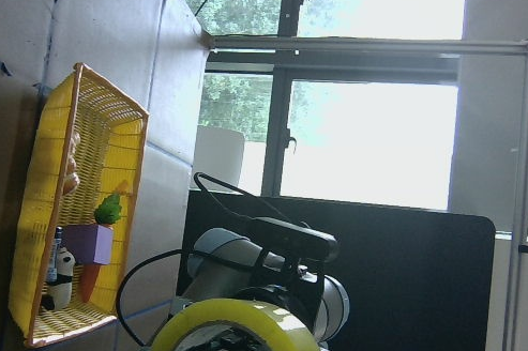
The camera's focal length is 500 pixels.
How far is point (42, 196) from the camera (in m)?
0.683
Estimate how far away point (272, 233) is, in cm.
50.0
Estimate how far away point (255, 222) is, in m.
0.512
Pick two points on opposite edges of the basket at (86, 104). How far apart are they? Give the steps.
Physical size: about 39.6 cm
Edge pixels: (55, 341), (99, 76)
Apparent size = sqrt((99 - 55)^2 + (341 - 76)^2) = 269 px
